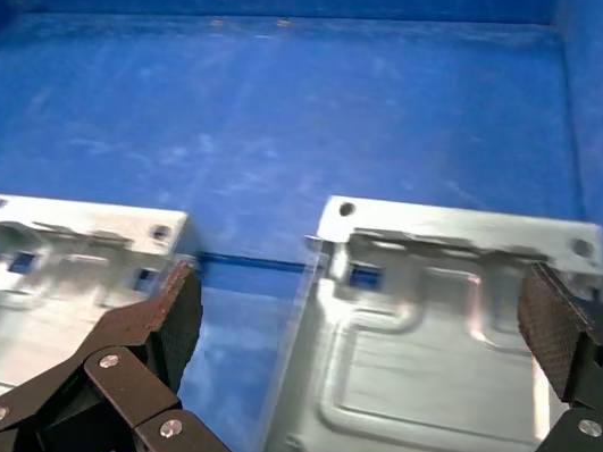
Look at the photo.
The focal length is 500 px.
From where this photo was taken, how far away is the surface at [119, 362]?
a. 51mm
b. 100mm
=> b.
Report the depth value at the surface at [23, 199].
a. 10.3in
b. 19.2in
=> a.
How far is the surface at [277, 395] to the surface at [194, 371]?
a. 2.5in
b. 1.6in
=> b.
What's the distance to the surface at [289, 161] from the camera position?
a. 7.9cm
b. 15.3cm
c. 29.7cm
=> c.
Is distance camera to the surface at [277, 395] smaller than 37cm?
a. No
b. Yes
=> b.
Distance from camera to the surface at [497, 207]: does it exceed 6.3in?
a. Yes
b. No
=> a.
